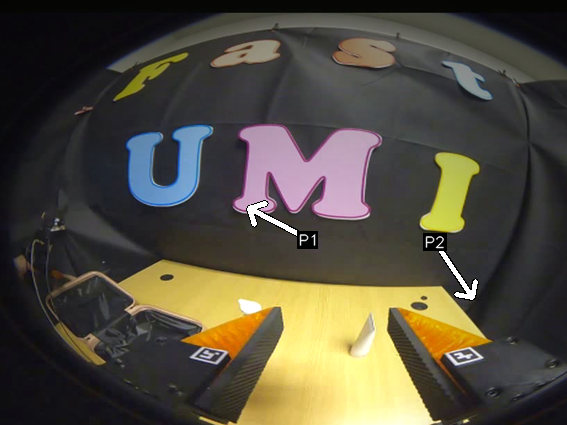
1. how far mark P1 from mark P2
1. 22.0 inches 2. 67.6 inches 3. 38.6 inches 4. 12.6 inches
3. 38.6 inches
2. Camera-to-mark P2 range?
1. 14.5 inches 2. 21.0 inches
2. 21.0 inches
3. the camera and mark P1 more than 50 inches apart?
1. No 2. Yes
1. No
